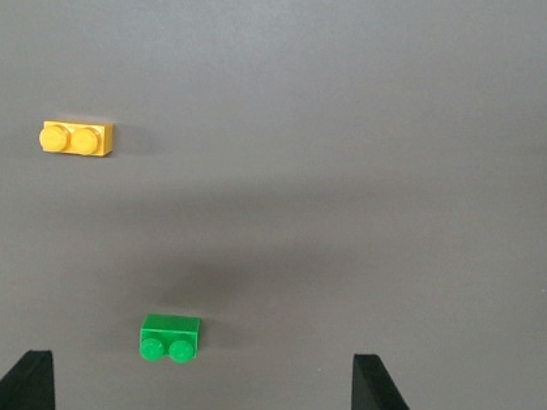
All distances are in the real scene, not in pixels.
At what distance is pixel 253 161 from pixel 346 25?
0.17 metres

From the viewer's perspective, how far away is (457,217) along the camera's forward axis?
58.7 centimetres

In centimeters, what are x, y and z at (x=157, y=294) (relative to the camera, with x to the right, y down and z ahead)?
(-13.4, 10.2, 58.1)

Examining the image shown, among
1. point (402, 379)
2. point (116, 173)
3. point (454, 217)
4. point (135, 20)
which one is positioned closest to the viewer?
point (135, 20)

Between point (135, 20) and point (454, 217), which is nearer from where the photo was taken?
point (135, 20)

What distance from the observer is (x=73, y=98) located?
52.3 centimetres

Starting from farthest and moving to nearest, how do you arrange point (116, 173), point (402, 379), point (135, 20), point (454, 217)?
point (402, 379), point (454, 217), point (116, 173), point (135, 20)

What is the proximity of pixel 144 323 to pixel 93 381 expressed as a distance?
10.7cm

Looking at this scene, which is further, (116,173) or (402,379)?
(402,379)

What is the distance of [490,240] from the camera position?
0.60m

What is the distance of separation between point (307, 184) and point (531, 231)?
264 millimetres

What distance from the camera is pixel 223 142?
54.7 cm

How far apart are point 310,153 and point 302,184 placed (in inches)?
1.41

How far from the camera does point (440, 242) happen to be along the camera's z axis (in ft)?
1.94

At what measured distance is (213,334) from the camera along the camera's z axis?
0.60m

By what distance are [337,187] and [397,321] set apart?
0.18 meters

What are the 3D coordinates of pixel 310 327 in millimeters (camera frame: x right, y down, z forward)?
(41, 142, 604)

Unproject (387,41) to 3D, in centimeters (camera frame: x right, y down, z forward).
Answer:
(12.0, -17.4, 53.6)

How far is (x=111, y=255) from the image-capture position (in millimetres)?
566

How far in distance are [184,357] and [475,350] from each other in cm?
34.4

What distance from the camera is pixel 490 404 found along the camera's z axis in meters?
0.65

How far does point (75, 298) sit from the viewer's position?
575 millimetres
